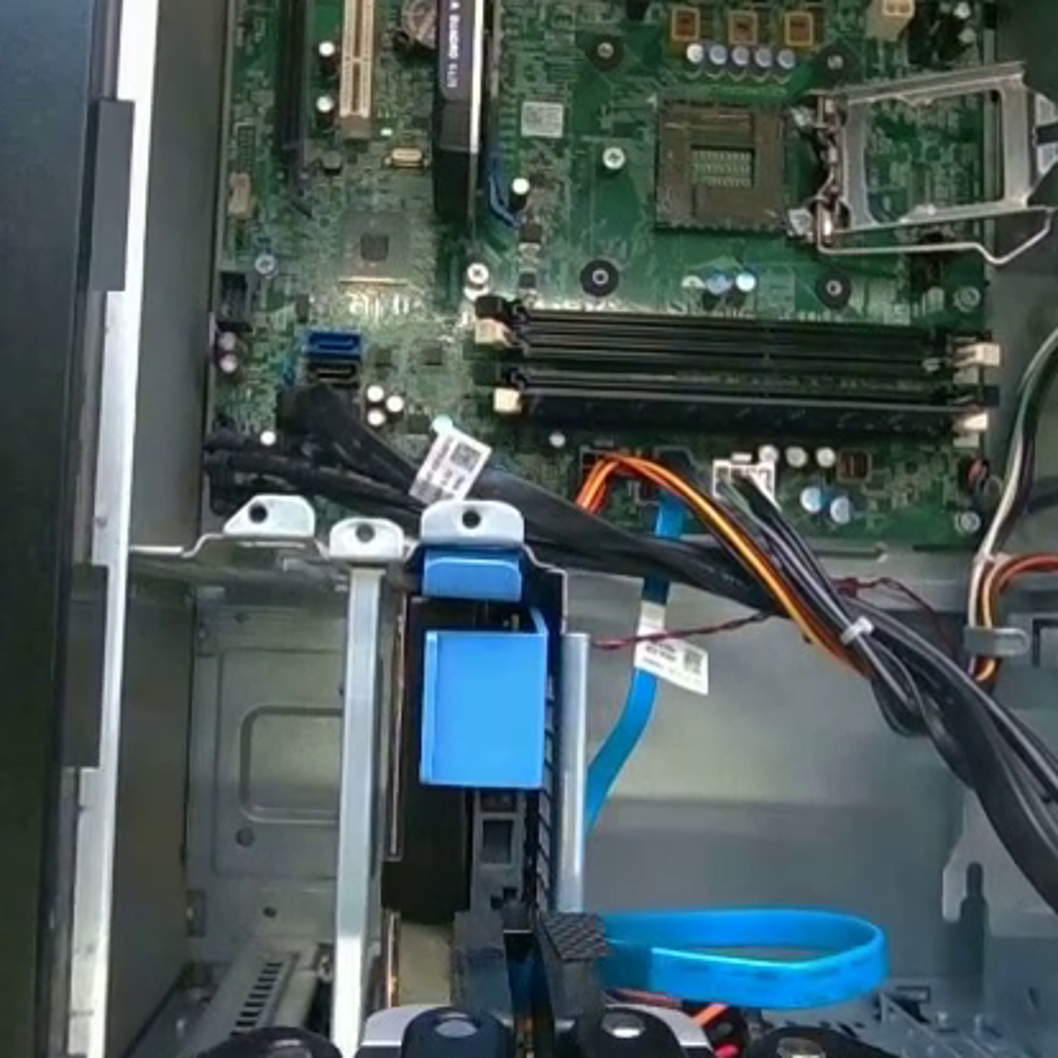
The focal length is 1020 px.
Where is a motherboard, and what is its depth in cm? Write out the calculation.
Position in the image: (527, 172)
Endpoints: (219, 237), (963, 245)
Size in pixels = sqrt((963 - 219)^2 + (245 - 237)^2) = 744 px
Physical size ≈ 22.9 cm
Distance = focal length * physical size / size in pixels = 1020 * 22.9 / 744 = 31.4 cm
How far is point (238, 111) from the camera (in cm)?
32.0
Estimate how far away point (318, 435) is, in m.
0.269
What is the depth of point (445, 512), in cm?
17.3
